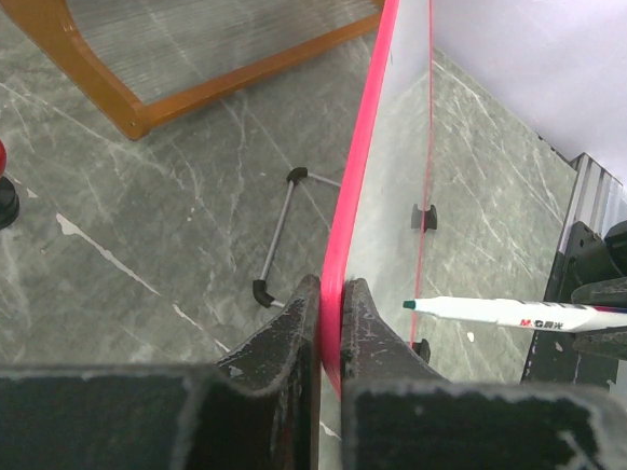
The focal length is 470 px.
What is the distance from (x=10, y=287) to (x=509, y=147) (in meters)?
0.640

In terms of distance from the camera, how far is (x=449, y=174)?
59.6 centimetres

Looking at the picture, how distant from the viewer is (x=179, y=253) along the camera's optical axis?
1.317 feet

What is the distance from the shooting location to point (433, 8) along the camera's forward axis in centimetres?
76.3

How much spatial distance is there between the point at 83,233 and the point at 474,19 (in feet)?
2.199

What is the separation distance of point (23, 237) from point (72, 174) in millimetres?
66

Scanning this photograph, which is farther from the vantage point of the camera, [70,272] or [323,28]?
[323,28]

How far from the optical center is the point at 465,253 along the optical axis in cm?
53.7

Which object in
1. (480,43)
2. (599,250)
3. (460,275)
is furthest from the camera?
(480,43)

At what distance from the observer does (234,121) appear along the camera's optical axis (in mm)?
494

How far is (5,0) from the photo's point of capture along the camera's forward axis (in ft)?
1.419

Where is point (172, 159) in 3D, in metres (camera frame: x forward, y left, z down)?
(0.442, 0.129, -0.070)

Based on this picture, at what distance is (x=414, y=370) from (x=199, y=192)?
1.261ft

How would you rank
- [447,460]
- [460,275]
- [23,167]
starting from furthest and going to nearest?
[460,275] → [23,167] → [447,460]

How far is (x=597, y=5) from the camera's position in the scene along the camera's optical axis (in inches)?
24.88

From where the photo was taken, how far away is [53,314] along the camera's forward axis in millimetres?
344

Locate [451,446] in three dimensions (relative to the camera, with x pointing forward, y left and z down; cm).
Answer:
(3.1, -0.9, 1.4)

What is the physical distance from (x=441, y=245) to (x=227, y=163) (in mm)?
254

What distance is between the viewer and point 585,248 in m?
0.623

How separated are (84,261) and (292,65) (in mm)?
331

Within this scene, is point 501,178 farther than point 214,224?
Yes

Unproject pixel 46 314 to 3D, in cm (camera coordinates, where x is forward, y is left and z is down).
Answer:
(34.2, 18.5, 5.5)

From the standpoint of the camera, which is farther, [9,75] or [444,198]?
[444,198]
